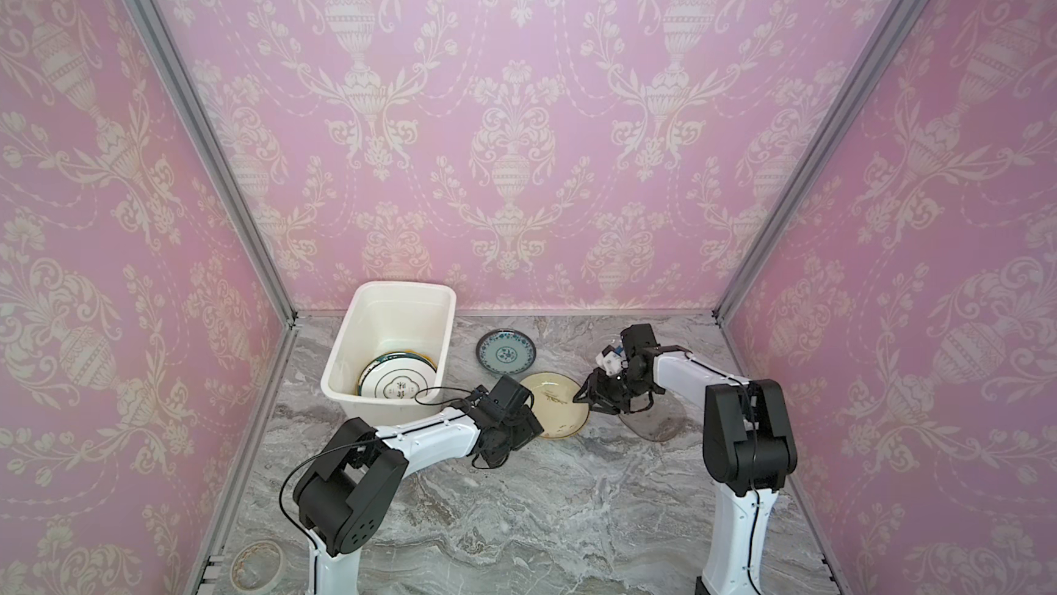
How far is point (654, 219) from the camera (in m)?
1.050
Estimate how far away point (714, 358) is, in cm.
114.4
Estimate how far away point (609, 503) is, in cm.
90.3
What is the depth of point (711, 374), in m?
0.653
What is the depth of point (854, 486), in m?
0.842
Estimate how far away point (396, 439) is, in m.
0.547
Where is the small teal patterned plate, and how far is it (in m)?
(501, 350), 1.151 m
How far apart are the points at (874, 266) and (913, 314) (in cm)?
11.5
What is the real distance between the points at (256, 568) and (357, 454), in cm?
46.5
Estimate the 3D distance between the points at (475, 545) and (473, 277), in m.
0.643
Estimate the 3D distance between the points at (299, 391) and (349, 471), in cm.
25.7
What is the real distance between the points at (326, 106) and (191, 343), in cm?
51.6
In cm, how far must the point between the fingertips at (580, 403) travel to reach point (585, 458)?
12.4
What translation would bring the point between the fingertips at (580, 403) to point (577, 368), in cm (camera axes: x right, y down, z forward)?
1.5, -7.6, 10.0
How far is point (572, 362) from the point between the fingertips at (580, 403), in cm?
14.1
